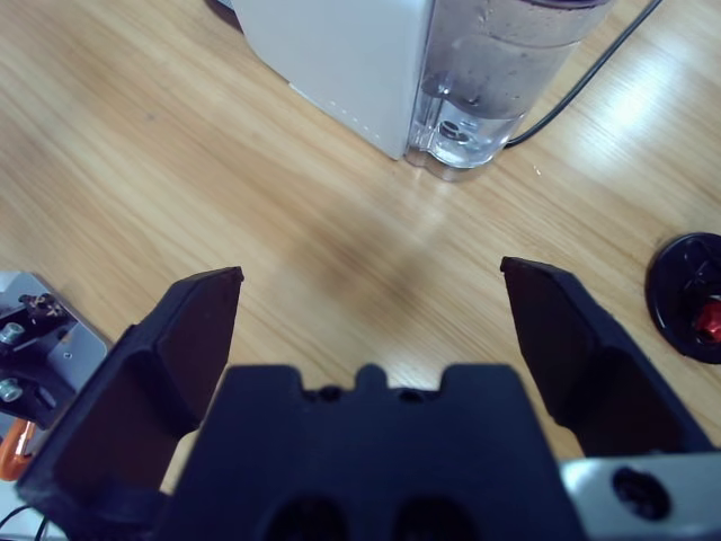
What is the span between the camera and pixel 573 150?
0.980 ft

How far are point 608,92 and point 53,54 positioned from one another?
0.542 meters

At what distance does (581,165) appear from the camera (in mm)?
296

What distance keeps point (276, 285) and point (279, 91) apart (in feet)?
0.596

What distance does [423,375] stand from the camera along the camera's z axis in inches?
10.58

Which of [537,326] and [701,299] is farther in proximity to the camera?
[701,299]

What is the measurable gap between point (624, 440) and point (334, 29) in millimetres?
249

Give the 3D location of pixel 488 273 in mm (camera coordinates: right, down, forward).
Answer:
(100, -11, 282)

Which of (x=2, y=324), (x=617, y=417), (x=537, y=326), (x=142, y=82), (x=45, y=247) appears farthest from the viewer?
(x=142, y=82)

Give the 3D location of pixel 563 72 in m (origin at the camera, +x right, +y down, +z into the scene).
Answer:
(0.183, -0.200, 0.311)

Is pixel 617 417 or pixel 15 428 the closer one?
pixel 617 417

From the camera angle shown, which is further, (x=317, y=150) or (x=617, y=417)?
(x=317, y=150)

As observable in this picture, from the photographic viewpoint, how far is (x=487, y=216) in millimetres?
290

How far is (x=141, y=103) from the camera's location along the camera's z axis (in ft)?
1.007

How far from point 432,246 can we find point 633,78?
0.257 metres

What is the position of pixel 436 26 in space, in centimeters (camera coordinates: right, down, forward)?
(3.4, -13.0, 16.6)

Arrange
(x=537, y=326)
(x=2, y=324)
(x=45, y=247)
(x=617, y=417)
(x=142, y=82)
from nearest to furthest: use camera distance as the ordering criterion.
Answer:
(x=617, y=417), (x=537, y=326), (x=2, y=324), (x=45, y=247), (x=142, y=82)

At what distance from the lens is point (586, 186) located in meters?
0.293

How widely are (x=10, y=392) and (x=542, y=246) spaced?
0.422 metres

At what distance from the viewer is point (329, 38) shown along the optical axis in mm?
217

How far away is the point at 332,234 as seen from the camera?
28.7cm

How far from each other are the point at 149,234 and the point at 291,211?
0.123 m

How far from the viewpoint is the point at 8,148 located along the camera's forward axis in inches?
11.84
